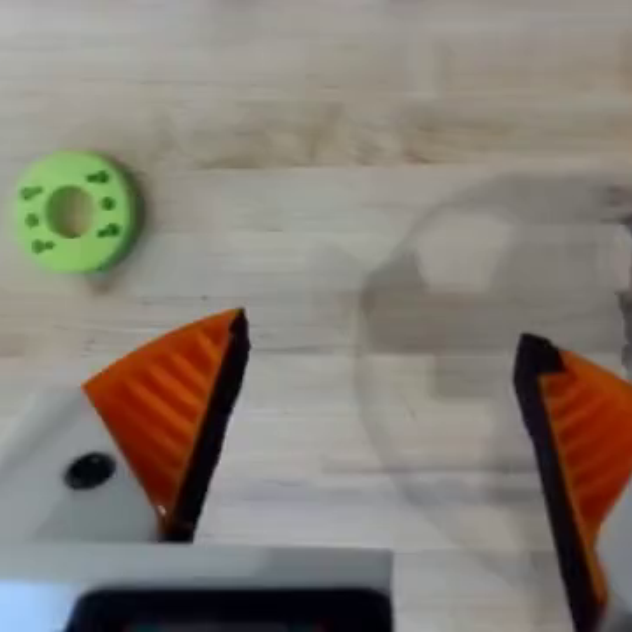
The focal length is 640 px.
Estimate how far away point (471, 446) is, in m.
0.465
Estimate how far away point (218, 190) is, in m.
0.471
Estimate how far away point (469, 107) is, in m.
0.453
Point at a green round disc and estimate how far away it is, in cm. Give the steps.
Position in the image: (74, 201)
Opposite edges: (13, 211), (136, 211)
Span in pixels = 136 - 13 = 123 px
True span ~ 9.1 cm
Depth = focal length * true span / span in pixels = 640 * 9.1 / 123 = 47.3 cm
